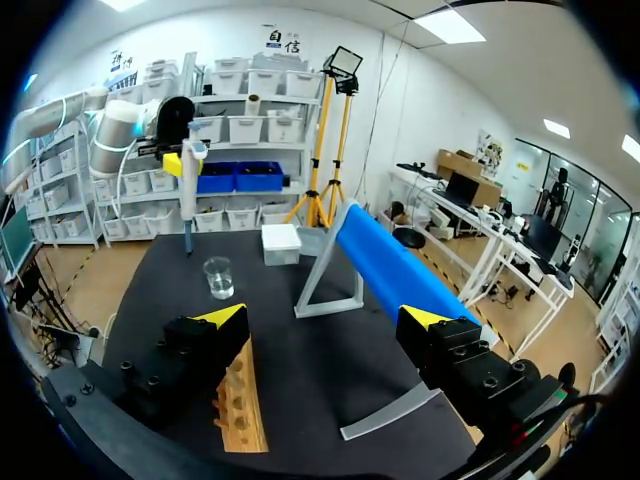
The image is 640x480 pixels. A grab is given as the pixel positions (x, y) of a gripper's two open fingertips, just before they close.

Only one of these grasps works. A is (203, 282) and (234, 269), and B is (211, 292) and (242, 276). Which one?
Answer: A

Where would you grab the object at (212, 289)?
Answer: [[202, 279], [236, 272]]

